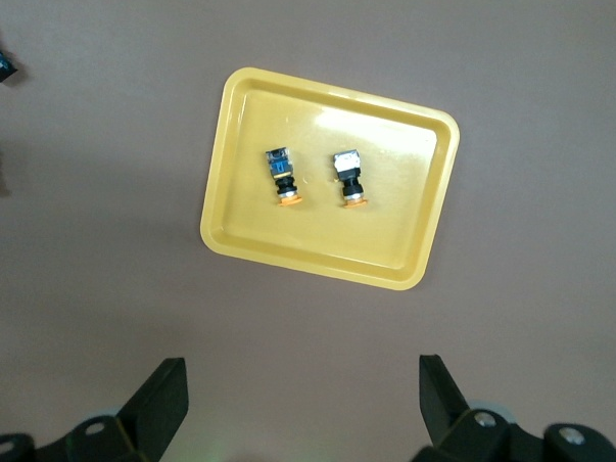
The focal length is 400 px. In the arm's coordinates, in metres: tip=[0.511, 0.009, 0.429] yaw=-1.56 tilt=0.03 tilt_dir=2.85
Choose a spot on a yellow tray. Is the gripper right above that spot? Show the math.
Yellow tray: pixel (375, 244)
Where the gripper would land: (321, 215)
Offset right in the image ≈ 0.081 m
Offset up in the image ≈ -0.046 m
Image right, in the arm's axes = (cos(yaw), sin(yaw)) = (cos(-1.56), sin(-1.56)) = (0.011, -1.000)
Image up, in the arm's axes = (-sin(yaw), cos(yaw)) = (1.000, 0.011)
Move = offset right × image right + offset up × image up = 0.081 × (0.011, -1.000) + (-0.046) × (1.000, 0.011) = (-0.045, -0.082) m
Target = tip + move = (0.511, 0.009) + (-0.045, -0.082) = (0.466, -0.073) m
Length of the move = √((-0.045)² + (-0.082)²) = 0.094 m
Lined up (within 0.02 m)? 0.094 ≥ 0.02, so no
